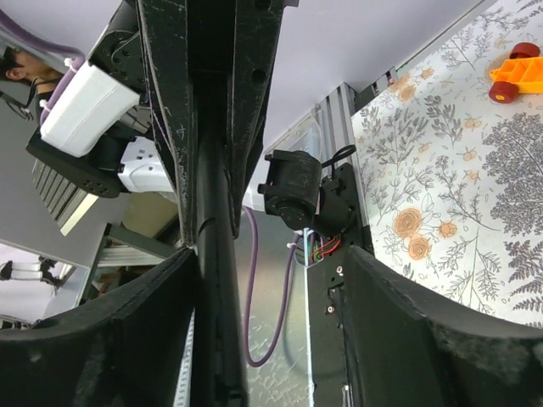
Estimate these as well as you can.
> Is point (466,58) nearer the camera than point (491,218), or is it the reverse?
point (491,218)
> How far off is point (36,262) from point (491,218)? Roughly is fine.
125 in
> Order point (36,262) and point (400,209) by distance to the camera: which is closest?
point (400,209)
